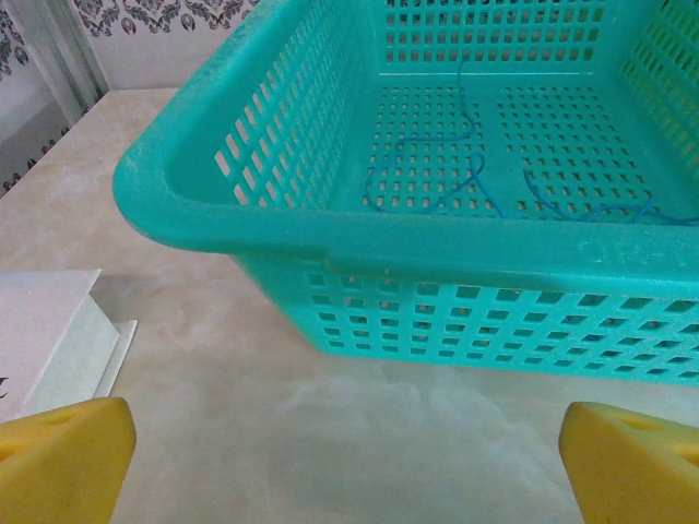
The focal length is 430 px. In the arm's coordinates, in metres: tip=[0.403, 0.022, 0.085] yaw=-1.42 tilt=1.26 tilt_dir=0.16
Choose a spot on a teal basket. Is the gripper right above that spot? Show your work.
Teal basket: pixel (263, 168)
Spot straight below the gripper: (353, 520)
Offset right in the image ≈ -0.033 m
Offset up in the image ≈ 0.104 m
Image right, in the arm's axes = (cos(yaw), sin(yaw)) = (cos(-1.42), sin(-1.42)) = (0.150, -0.989)
Image up, in the arm's axes = (-sin(yaw), cos(yaw)) = (0.989, 0.150)
Move = offset right * image right + offset up * image up = -0.033 * (0.150, -0.989) + 0.104 * (0.989, 0.150) = (0.098, 0.048) m
New position = tip + move = (0.403, 0.022) + (0.098, 0.048) = (0.501, 0.070) m
Length of the move = sqrt(0.098^2 + 0.048^2) = 0.109 m
Lined up (within 0.02 m)? 0.109 >= 0.02, so no
